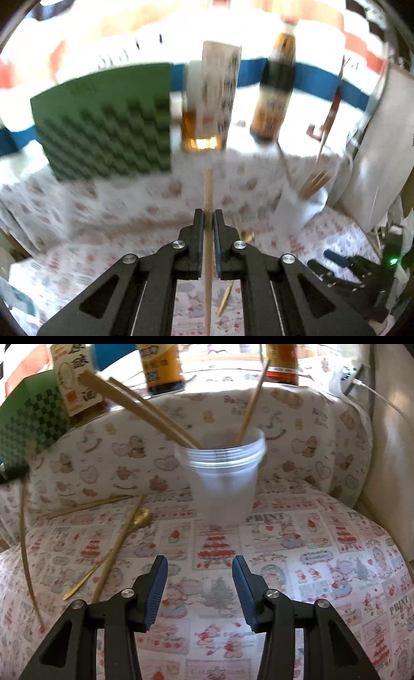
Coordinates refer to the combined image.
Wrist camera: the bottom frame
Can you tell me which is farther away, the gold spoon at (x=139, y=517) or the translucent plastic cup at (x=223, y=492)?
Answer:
For the gold spoon at (x=139, y=517) versus the translucent plastic cup at (x=223, y=492), the deeper object is the gold spoon.
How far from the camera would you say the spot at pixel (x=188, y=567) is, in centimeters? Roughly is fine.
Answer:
Relative to the camera, the spot at pixel (x=188, y=567) sits at a depth of 18 cm.
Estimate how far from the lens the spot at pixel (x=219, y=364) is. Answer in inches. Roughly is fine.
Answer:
Measured from the camera, the spot at pixel (x=219, y=364) is 9 in away.
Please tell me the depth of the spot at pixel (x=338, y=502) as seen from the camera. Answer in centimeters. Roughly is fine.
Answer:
From the lens, the spot at pixel (x=338, y=502) is about 23 cm away.
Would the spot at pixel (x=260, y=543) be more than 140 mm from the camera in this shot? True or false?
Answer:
true
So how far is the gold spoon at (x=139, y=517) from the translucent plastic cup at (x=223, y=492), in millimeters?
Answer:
A straight line from the gold spoon at (x=139, y=517) to the translucent plastic cup at (x=223, y=492) would be 124 mm long.
